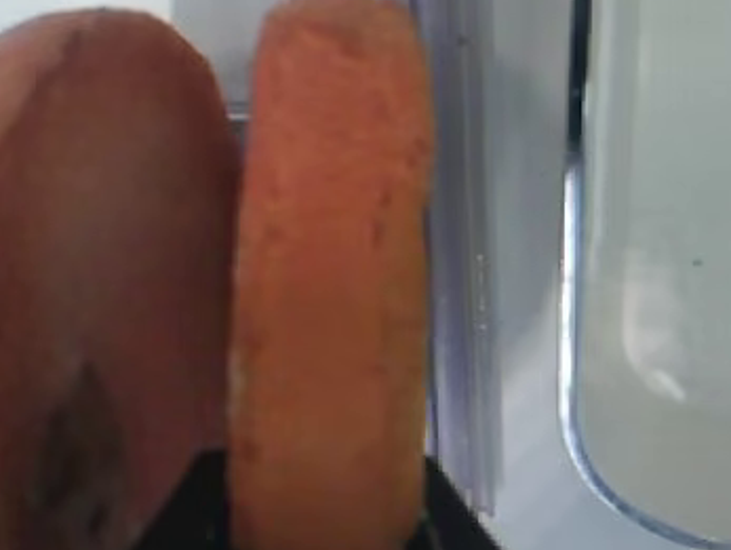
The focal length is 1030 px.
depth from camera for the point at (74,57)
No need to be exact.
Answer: 115 millimeters
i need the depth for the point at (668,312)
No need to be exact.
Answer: 186 millimeters
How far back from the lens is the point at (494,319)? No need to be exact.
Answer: 191 millimeters
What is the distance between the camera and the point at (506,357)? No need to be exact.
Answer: 195 millimeters
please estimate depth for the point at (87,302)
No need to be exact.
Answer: 116 millimeters
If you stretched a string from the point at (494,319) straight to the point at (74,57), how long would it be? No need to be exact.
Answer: 100 millimeters
